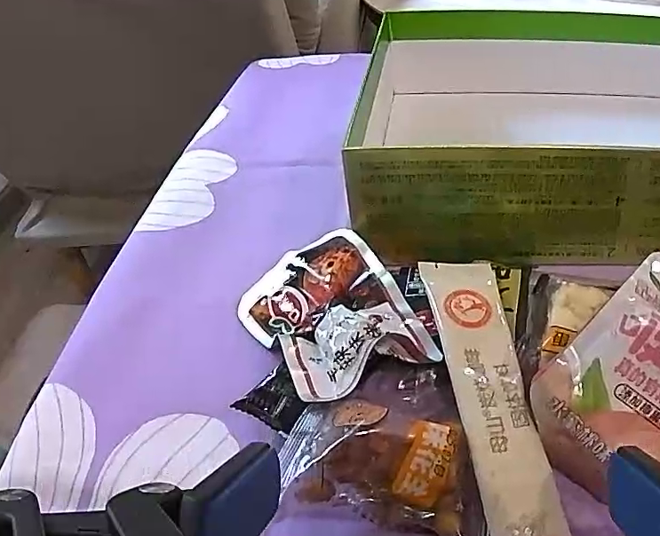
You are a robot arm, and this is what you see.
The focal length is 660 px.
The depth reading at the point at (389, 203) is 0.313m.
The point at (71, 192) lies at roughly 1.062m from the camera.
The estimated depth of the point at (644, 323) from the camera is 0.198m.
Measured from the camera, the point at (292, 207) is 0.392m away.
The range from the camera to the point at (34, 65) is 0.760m.
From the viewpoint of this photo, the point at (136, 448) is 0.267m away.
